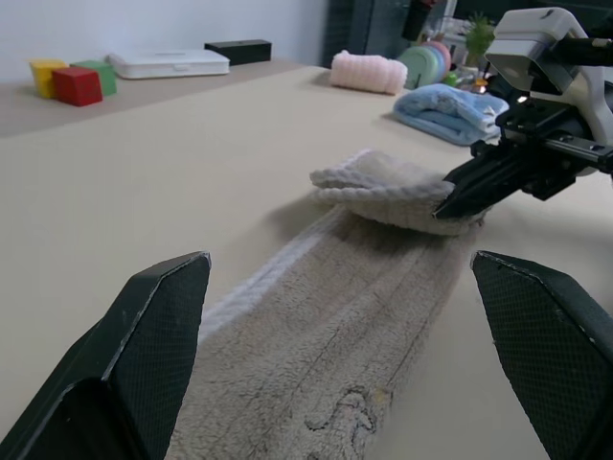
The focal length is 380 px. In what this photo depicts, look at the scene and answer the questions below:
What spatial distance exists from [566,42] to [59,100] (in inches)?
21.62

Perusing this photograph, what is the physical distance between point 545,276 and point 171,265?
7.9 centimetres

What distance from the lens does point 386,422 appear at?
6.60 inches

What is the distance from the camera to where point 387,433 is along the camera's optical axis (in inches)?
6.44

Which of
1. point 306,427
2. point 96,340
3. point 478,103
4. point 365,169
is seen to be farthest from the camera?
point 478,103

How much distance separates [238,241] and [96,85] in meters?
0.38

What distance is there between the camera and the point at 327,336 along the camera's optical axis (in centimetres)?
20.2

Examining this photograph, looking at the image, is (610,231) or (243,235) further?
(610,231)

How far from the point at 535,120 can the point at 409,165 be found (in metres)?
0.11

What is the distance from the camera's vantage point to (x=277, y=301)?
219mm

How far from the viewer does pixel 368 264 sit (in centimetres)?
25.9

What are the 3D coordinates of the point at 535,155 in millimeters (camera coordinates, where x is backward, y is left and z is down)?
(-247, -152, -50)

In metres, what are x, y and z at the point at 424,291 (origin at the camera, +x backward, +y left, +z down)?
(-0.245, -0.077, 0.040)

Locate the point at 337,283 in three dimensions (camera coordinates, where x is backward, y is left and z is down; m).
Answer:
(-0.238, -0.019, 0.033)

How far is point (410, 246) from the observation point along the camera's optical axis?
0.917 feet

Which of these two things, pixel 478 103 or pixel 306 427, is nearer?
pixel 306 427

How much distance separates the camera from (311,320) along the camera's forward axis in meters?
0.21

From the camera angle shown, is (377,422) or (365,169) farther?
(365,169)

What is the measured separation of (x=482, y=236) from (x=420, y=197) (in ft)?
0.31

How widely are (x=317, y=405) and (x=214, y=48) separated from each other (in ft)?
2.43

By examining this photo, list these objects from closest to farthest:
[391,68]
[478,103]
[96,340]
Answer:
[96,340], [478,103], [391,68]

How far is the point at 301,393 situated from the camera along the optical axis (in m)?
0.17

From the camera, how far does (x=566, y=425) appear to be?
0.212ft
